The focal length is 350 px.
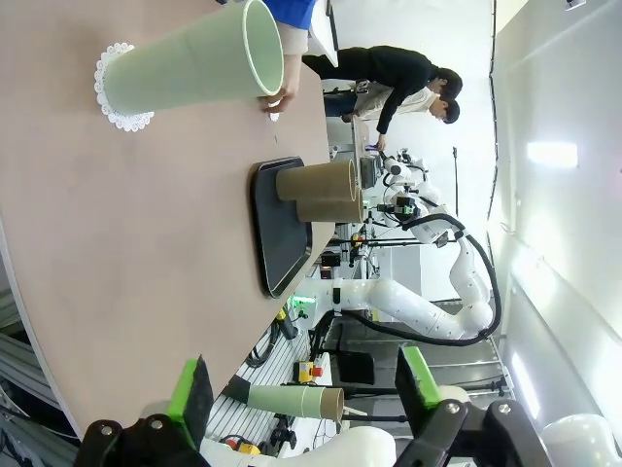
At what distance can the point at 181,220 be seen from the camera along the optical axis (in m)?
0.414

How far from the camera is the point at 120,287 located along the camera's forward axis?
308 millimetres

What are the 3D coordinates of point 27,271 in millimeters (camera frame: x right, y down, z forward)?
(-213, 27, 207)

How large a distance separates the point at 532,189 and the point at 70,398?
3814 mm

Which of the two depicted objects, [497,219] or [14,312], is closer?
[14,312]

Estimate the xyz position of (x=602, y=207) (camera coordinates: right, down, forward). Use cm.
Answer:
(207.8, -20.4, 186.3)

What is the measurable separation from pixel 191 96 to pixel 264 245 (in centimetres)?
40.3

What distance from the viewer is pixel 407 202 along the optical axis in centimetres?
121.7

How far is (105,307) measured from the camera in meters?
0.288

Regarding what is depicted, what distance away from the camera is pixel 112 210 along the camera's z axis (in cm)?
30.1

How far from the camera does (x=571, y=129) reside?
83.49 inches

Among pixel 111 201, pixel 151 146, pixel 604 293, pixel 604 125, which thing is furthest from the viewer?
pixel 604 293

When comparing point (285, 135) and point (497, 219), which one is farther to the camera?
point (497, 219)

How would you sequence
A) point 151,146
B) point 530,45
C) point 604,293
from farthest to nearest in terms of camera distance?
1. point 530,45
2. point 604,293
3. point 151,146

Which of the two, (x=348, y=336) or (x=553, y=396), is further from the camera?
(x=348, y=336)

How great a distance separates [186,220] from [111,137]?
15.4 centimetres

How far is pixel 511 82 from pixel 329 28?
2652 mm

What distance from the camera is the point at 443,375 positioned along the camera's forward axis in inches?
151.51

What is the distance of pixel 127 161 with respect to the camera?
321 millimetres

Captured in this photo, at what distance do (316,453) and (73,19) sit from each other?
2.150 feet

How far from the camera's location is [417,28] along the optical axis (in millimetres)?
2687

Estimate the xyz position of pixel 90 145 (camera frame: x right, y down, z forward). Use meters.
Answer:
(-0.198, -0.083, 0.271)

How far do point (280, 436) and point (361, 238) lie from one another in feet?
6.702
